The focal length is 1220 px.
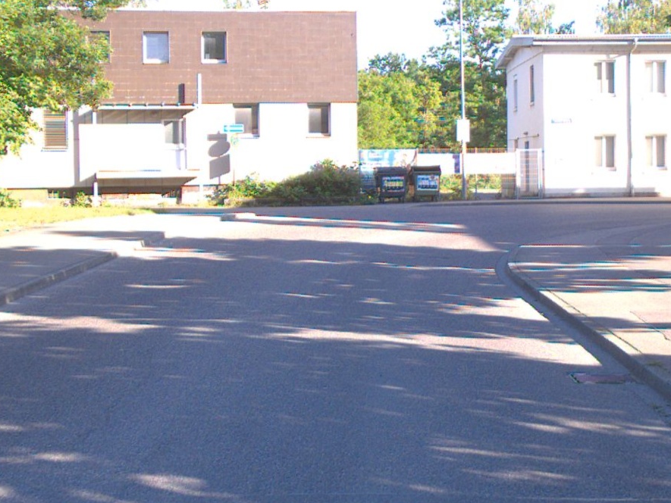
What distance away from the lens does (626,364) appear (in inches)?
386

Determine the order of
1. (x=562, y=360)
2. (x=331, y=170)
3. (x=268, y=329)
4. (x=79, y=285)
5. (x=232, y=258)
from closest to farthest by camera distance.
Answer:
(x=562, y=360) < (x=268, y=329) < (x=79, y=285) < (x=232, y=258) < (x=331, y=170)

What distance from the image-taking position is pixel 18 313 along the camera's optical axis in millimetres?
13837

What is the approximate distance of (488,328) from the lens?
11974 mm

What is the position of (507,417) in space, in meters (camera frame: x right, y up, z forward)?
(1.10, -1.00, 7.84)

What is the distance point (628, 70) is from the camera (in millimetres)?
51552

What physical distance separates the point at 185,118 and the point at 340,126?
20.8ft

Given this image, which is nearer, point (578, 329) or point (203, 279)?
point (578, 329)

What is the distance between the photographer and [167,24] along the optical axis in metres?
49.4

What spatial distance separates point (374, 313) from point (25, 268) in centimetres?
684

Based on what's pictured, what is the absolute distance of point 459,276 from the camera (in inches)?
683

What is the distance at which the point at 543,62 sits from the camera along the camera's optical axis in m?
51.8

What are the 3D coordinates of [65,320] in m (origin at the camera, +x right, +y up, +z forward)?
(-2.82, -0.68, 13.02)

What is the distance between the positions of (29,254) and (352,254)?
550cm

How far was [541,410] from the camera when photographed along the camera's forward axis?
7.97 metres

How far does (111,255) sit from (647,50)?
1406 inches

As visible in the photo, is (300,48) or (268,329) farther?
(300,48)

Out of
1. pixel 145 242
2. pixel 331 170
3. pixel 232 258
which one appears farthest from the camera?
pixel 331 170

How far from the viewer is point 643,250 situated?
19659 millimetres

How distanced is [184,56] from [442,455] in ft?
145

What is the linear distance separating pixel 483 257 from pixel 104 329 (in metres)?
9.90

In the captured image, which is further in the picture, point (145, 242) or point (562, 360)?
point (145, 242)

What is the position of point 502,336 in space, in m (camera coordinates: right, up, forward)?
(1.55, -0.75, 11.40)
